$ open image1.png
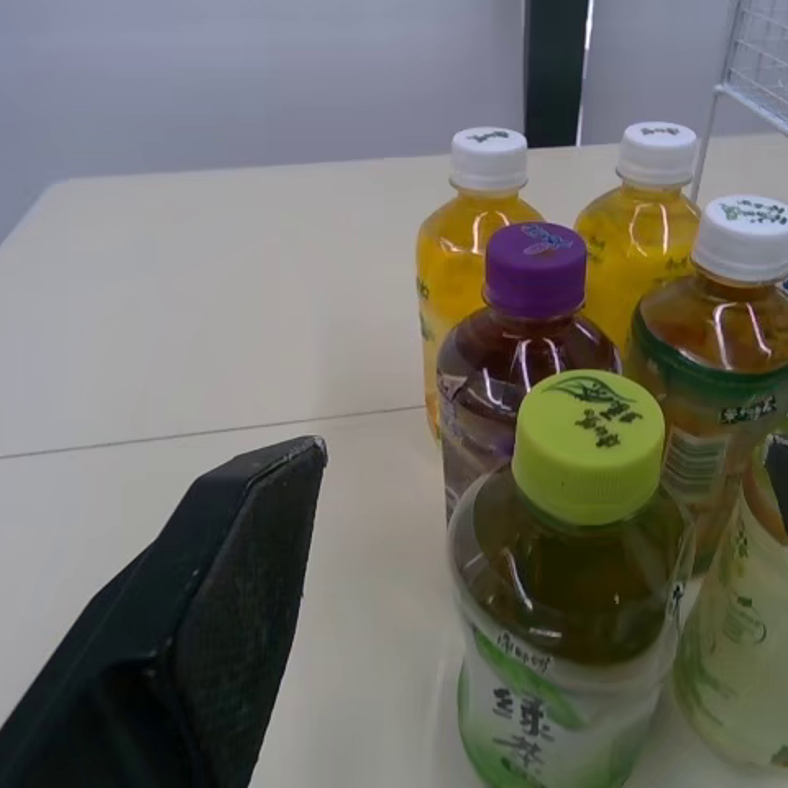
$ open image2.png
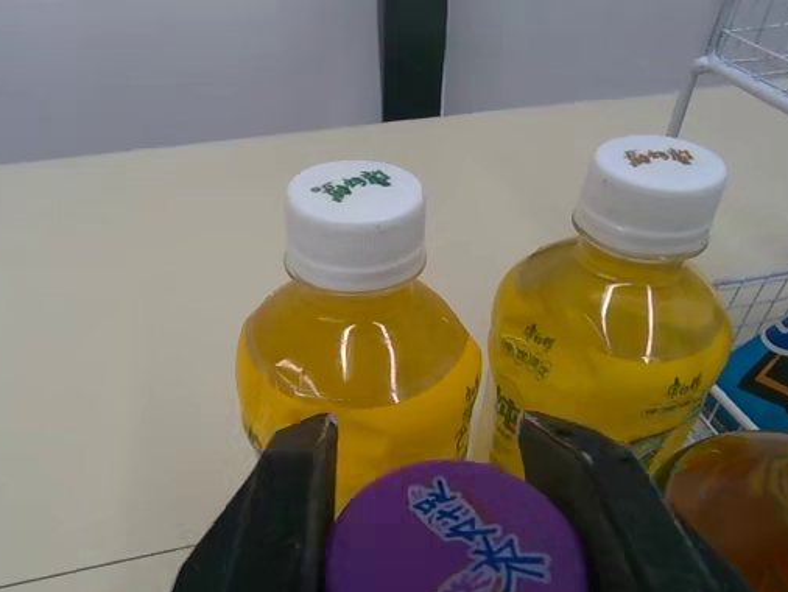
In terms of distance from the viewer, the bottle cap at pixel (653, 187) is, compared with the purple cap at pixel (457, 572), farther.
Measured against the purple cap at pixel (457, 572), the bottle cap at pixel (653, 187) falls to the right in the image.
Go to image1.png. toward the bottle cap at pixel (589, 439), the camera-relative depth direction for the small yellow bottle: closer
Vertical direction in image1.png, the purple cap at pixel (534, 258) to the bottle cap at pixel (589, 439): down.
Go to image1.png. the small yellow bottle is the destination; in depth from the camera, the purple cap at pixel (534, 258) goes farther
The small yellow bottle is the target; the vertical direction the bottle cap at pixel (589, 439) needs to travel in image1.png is up.
